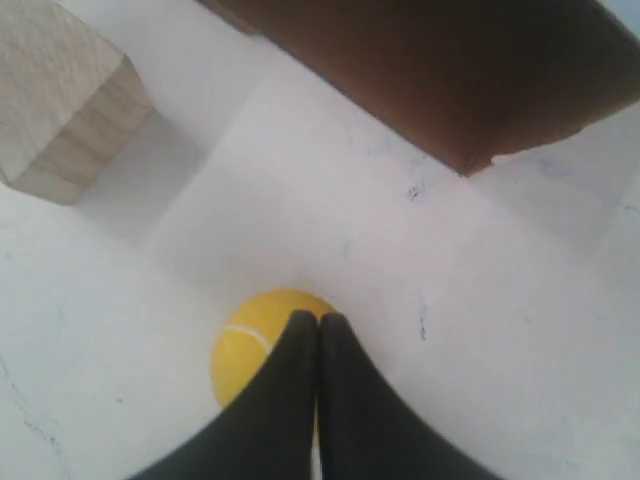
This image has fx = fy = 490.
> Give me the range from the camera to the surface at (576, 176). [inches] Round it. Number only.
11
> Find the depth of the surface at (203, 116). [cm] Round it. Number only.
24
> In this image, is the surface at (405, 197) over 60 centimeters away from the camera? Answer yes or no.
No
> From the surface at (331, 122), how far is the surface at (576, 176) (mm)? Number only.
138
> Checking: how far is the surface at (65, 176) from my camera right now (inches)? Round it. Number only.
8
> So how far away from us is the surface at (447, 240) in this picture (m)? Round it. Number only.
0.25
